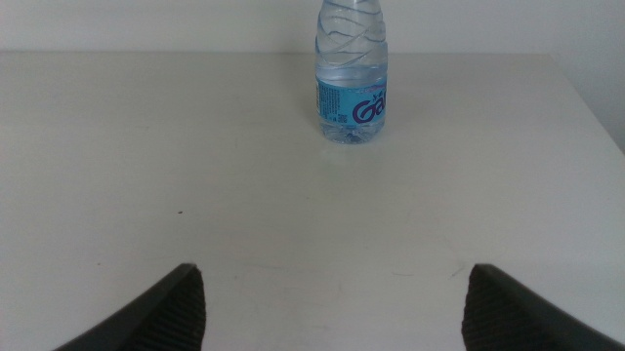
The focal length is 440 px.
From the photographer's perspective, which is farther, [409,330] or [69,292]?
[69,292]

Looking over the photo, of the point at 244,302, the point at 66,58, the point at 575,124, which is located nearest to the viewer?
the point at 244,302

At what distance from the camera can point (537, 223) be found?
0.328 meters

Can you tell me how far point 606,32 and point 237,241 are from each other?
0.544 m

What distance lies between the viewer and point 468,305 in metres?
0.116

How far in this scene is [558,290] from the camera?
0.916 feet

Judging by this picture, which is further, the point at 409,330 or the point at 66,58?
the point at 66,58

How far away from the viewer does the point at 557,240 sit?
31.4 cm

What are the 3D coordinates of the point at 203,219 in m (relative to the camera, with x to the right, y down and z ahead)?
(-0.086, 0.036, 0.349)

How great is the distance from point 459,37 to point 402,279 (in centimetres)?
41.5

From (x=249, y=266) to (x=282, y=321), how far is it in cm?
5.2

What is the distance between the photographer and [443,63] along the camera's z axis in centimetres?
57.2

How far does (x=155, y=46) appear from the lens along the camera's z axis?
650mm

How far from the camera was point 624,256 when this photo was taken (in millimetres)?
298

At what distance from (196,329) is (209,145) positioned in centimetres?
33.9

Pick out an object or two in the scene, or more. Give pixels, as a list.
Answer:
- water bottle (353,72)

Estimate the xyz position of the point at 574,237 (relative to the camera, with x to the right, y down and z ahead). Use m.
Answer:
(0.186, 0.045, 0.315)

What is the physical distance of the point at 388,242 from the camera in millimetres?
320
